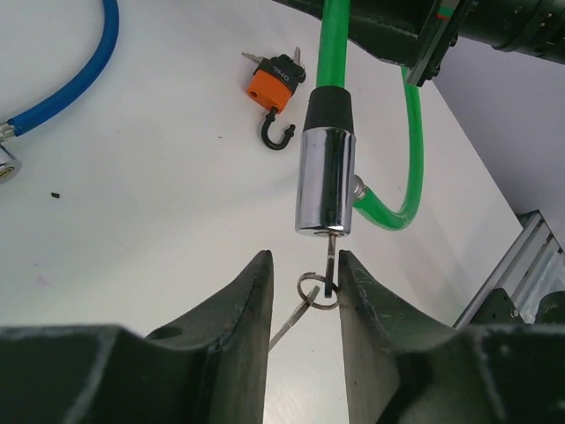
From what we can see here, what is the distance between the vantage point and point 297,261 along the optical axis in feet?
1.185

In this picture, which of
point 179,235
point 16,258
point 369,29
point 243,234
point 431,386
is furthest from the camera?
point 243,234

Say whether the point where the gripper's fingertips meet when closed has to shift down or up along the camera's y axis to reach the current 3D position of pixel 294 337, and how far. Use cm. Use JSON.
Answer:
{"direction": "down", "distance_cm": 9.2}

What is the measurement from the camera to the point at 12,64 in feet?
0.988

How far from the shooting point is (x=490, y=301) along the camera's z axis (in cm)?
46.0

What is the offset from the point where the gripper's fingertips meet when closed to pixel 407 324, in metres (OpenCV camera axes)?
(0.016, 0.005, -0.073)

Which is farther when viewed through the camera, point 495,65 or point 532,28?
point 495,65

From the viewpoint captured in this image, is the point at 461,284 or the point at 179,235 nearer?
the point at 179,235

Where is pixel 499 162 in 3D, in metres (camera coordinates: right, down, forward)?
(0.366, -0.084, 0.612)

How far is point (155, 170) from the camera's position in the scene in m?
0.326

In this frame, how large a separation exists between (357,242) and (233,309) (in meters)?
0.327

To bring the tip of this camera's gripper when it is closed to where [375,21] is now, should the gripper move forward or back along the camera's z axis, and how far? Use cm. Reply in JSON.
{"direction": "forward", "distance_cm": 2.8}

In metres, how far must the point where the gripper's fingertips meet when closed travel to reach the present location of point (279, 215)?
0.220

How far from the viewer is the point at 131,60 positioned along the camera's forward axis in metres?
0.349

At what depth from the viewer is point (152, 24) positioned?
372 mm

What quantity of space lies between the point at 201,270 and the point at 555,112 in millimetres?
546

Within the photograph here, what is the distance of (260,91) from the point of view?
1.264 ft

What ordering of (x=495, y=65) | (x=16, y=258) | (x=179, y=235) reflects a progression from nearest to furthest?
(x=16, y=258) < (x=179, y=235) < (x=495, y=65)

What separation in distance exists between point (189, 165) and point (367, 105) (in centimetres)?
25.9

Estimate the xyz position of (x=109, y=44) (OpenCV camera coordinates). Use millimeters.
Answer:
(-147, -143, 335)

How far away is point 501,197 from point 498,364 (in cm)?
62.9

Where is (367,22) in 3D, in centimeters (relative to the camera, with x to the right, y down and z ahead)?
(4.1, -9.0, 17.8)

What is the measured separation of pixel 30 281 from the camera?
26.1 cm

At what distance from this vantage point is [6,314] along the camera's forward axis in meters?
0.250

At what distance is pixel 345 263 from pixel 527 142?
1.946 ft

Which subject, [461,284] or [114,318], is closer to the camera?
[114,318]

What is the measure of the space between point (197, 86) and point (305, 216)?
0.282 meters
